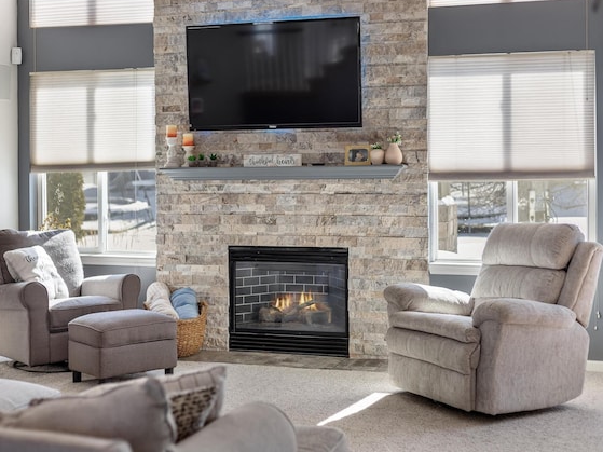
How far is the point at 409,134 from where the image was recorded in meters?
5.82

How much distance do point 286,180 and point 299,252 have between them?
1.74 feet

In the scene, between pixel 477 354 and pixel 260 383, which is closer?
pixel 477 354

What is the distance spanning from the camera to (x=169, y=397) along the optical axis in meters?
1.80

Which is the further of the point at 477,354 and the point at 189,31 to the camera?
the point at 189,31

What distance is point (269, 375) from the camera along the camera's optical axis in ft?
17.5

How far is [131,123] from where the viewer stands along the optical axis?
6.56 metres

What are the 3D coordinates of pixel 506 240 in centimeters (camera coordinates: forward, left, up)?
(506, -124, -8)

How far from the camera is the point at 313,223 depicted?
6.01 metres

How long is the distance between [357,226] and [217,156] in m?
1.18

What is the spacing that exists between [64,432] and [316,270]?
4.57m

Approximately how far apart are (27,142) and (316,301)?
2.75 meters

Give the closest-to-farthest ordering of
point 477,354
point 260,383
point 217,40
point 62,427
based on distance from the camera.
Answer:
1. point 62,427
2. point 477,354
3. point 260,383
4. point 217,40

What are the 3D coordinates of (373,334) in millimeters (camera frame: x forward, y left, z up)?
(5911, -511, -770)

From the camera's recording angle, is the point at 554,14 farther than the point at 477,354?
Yes

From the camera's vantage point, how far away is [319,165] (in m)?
5.87

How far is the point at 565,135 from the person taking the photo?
563cm

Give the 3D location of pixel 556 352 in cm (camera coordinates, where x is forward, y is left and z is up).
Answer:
(444, -135, -67)

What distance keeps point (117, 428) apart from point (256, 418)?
472mm

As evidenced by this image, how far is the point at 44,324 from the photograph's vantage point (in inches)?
209

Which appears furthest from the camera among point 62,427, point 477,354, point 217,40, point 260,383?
point 217,40

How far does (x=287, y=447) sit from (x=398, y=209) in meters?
3.97

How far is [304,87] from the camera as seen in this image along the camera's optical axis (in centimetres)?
589
